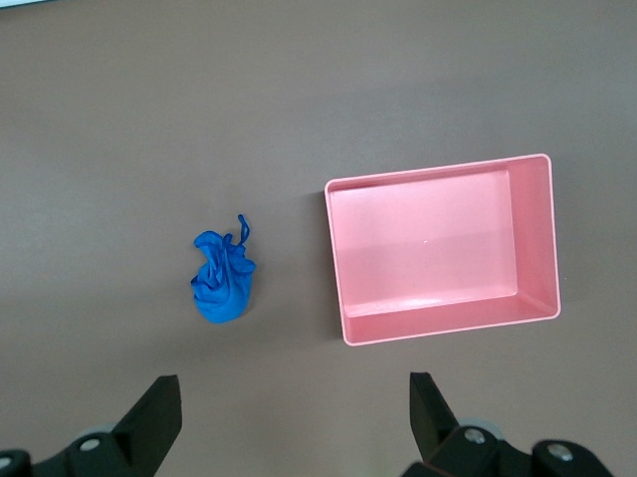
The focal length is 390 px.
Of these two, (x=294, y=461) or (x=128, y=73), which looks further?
(x=294, y=461)

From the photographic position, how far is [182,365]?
665 mm

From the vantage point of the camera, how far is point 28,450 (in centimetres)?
67.6

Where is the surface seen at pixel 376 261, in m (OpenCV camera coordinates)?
(0.096, 0.038, 0.648)

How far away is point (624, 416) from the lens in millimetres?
684

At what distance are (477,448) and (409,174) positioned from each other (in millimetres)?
489

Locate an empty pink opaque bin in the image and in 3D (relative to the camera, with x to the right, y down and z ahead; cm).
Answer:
(536, 239), at (33.7, 0.2, 59.6)

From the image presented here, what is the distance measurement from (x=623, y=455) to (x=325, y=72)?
0.851 m

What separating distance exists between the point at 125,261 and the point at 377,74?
514 millimetres

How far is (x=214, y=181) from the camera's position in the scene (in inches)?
24.96

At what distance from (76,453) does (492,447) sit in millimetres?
108

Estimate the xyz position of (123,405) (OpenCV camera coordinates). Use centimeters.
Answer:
(-33.9, 29.0, 67.0)

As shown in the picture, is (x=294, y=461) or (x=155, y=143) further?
(x=294, y=461)

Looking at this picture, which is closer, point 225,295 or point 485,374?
point 225,295

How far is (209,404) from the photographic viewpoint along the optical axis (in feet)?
2.206

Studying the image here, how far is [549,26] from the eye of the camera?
0.615 m

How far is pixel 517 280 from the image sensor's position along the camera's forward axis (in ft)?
2.144

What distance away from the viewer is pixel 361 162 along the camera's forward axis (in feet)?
2.076
